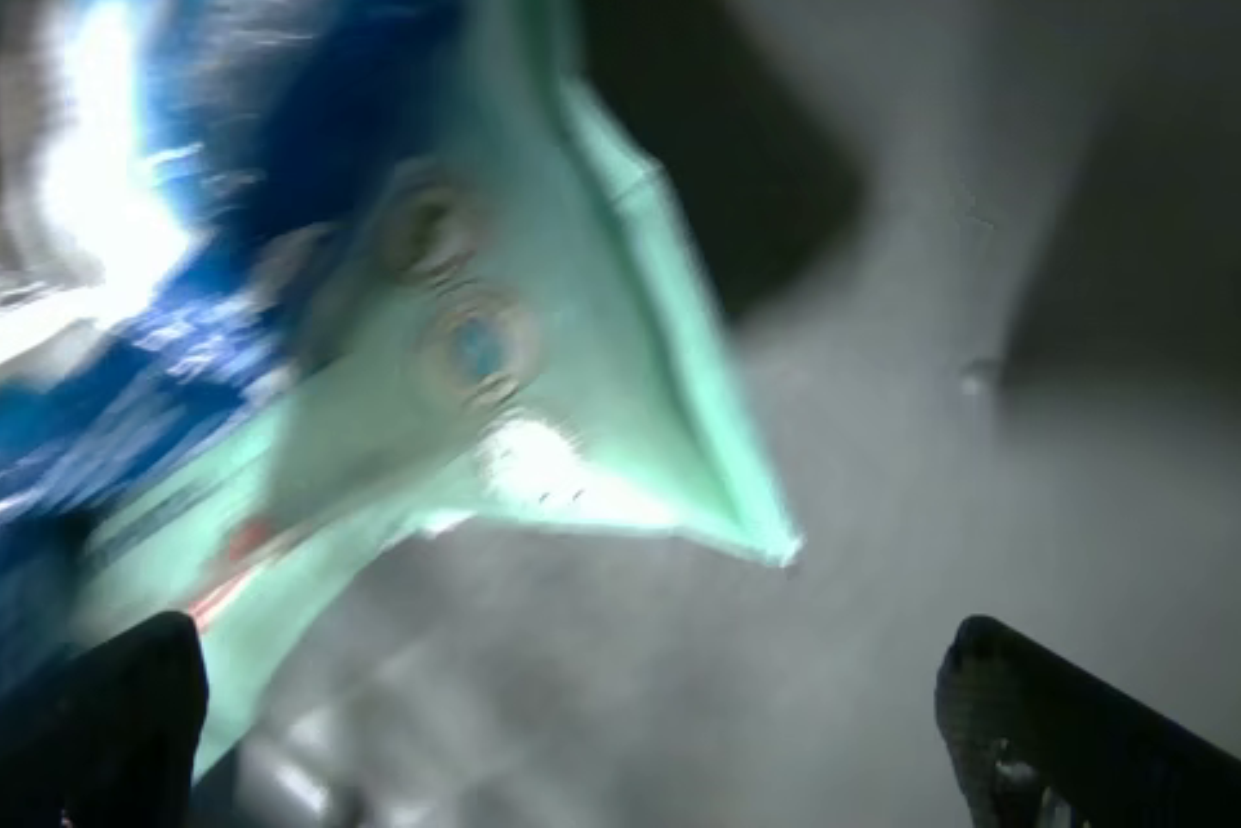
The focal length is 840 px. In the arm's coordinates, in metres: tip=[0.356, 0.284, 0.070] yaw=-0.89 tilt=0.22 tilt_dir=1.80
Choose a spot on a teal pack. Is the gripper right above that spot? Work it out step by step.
Teal pack: pixel (522, 401)
Where the gripper would land: (614, 473)
Offset right in the picture ≈ -0.006 m
Offset up in the picture ≈ 0.028 m
Picture right, in the arm's axes = (cos(yaw), sin(yaw)) = (cos(-0.89), sin(-0.89)) = (0.629, -0.777)
Picture up, in the arm's axes = (-sin(yaw), cos(yaw)) = (0.777, 0.629)
Move = offset right * picture right + offset up * picture up = -0.006 * (0.629, -0.777) + 0.028 * (0.777, 0.629) = (0.018, 0.022) m
Goal = tip + move = (0.356, 0.284) + (0.018, 0.022) = (0.374, 0.306) m
Distance to move = sqrt(0.018^2 + 0.022^2) = 0.028 m
Lined up (within 0.02 m)? 0.028 >= 0.02, so no
